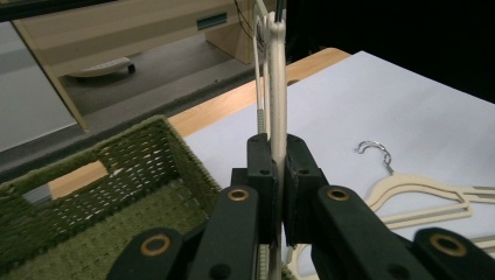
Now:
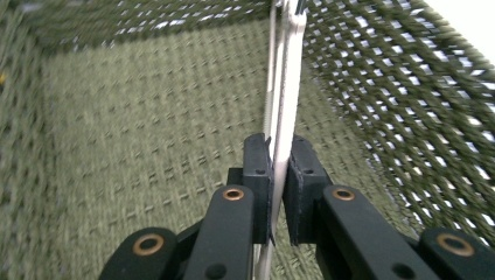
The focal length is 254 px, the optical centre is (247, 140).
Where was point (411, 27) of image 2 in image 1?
hidden
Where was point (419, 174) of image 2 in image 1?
out of view
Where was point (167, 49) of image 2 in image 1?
[94, 238]
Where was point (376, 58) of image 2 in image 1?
hidden
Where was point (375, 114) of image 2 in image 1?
hidden
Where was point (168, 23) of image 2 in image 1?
[93, 216]
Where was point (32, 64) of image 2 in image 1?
out of view
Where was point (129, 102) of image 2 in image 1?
out of view
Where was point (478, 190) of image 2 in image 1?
out of view
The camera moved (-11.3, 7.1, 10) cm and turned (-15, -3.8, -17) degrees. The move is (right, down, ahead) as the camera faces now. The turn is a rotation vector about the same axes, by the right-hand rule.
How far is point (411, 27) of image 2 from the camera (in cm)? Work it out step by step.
In image 1: hidden, so can't triangulate
Estimated depth ~ 15.9 cm
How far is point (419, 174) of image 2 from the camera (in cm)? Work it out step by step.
In image 1: out of view, so can't triangulate
Estimated depth ~ 18.5 cm
